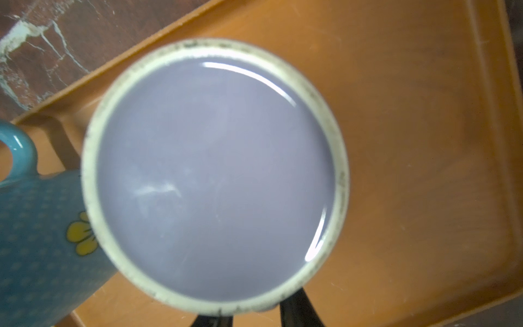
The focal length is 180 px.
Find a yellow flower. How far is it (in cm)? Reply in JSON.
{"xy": [80, 234], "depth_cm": 10.3}
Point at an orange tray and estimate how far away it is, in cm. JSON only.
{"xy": [409, 66], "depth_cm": 12.5}
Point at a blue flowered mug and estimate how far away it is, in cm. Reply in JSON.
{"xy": [55, 267], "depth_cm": 9.0}
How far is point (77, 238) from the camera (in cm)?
10.1
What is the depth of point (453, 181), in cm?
13.8
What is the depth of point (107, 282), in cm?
15.8
